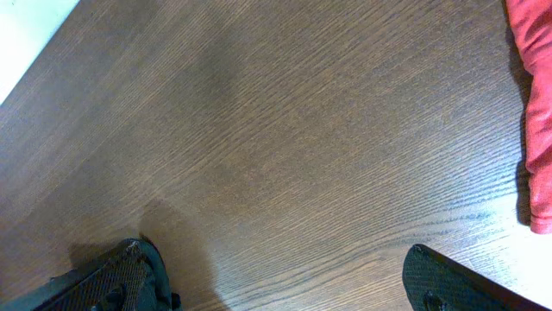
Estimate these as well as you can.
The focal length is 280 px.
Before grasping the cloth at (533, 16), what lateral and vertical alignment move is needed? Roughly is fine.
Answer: right by 7 inches, up by 3 inches
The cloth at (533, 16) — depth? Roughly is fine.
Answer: 8 inches
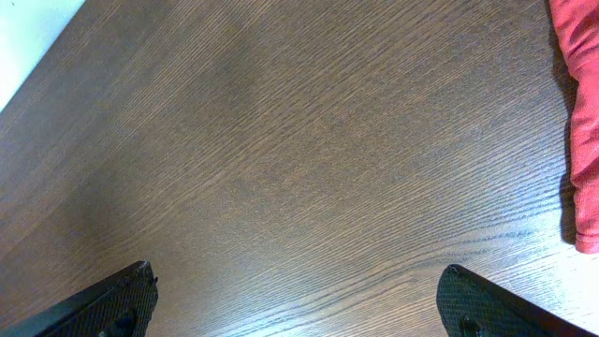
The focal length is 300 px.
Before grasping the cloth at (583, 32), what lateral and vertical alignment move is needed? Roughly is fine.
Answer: right by 7 inches, up by 3 inches
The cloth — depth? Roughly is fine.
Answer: 8 inches
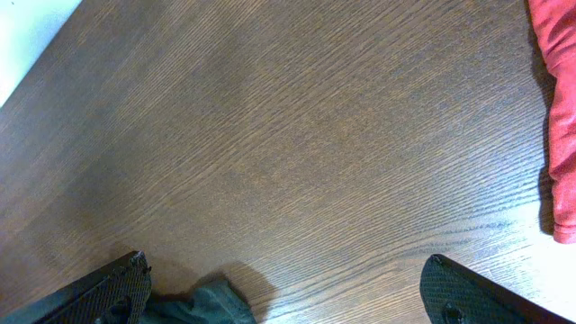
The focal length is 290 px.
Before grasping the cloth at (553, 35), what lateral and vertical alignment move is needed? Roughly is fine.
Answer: right by 7 inches, up by 3 inches
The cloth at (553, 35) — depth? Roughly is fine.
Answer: 8 inches
